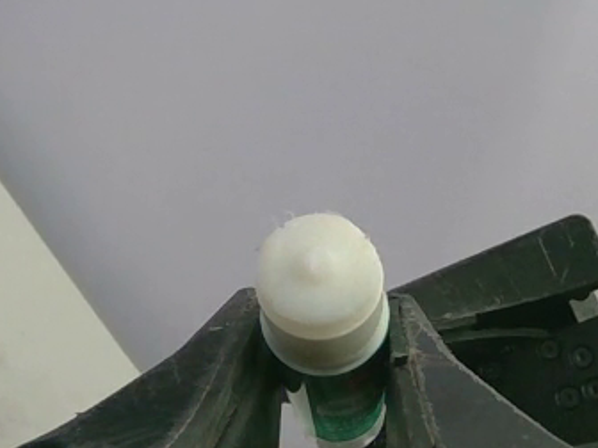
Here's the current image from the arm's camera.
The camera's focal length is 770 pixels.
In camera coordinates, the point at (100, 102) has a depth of 933 millimeters.
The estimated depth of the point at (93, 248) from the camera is 949 millimeters.
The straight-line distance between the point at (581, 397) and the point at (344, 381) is 124 millimeters.
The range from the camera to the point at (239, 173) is 906 millimeters.
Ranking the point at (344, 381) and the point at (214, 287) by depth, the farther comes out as the point at (214, 287).
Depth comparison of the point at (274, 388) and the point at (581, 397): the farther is the point at (581, 397).
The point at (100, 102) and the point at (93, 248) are 175 millimeters apart.
